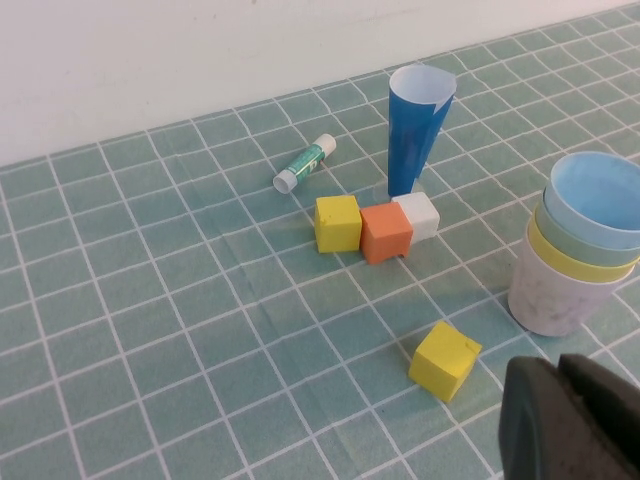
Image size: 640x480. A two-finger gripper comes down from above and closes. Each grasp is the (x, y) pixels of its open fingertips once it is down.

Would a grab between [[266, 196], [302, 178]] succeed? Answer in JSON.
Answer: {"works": false, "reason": "finger_hits_object"}

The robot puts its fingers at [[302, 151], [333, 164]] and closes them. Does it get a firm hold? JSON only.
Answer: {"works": true}

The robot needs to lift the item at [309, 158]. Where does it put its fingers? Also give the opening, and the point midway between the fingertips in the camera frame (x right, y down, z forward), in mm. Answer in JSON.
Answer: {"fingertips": [[289, 158], [326, 177]], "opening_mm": 45, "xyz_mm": [-14, -78, 603]}

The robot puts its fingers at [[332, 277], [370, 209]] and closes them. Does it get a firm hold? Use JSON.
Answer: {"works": false, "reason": "blocked"}

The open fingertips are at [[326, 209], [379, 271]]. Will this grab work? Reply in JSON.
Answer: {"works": true}

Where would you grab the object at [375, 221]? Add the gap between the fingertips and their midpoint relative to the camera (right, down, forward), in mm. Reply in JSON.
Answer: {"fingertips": [[311, 218], [395, 266]], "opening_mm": 90, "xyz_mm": [27, -5, 534]}

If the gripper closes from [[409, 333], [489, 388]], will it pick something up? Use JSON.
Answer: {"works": true}

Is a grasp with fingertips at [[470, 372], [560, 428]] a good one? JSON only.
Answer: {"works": false, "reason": "finger_hits_object"}

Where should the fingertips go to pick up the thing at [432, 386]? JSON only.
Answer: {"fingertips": [[409, 346], [476, 391]]}

